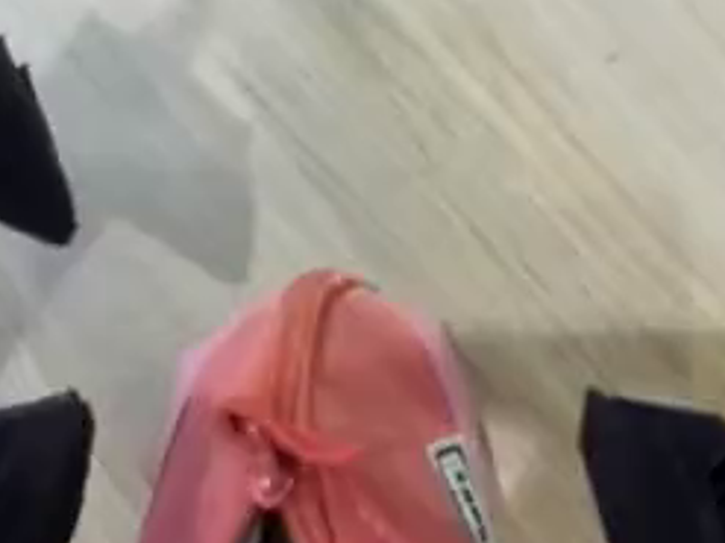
- the spot at pixel (248, 4) vs the spot at pixel (1, 450) farther: The spot at pixel (248, 4)
- the spot at pixel (629, 330) vs the spot at pixel (4, 13) farther: The spot at pixel (4, 13)
- lens-to-spot at pixel (42, 271) distance: 32.3 centimeters
- the spot at pixel (221, 98) depth estimate: 32.1 centimeters
- the spot at pixel (529, 51) camera range: 30.8 centimeters
- the spot at pixel (629, 330) → the spot at pixel (42, 271) length: 17.2 centimeters
